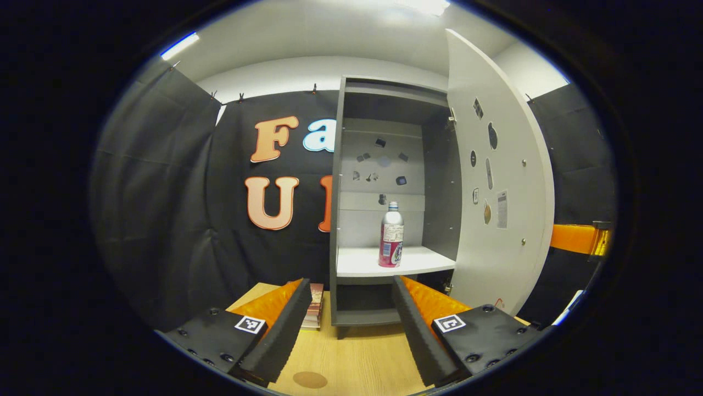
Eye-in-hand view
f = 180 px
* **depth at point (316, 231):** 88 centimeters
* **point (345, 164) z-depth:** 73 centimeters
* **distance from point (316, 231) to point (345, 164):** 42 centimeters
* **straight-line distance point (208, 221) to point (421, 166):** 124 centimeters
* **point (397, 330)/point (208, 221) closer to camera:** Point (397, 330)
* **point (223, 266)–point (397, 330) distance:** 104 centimeters
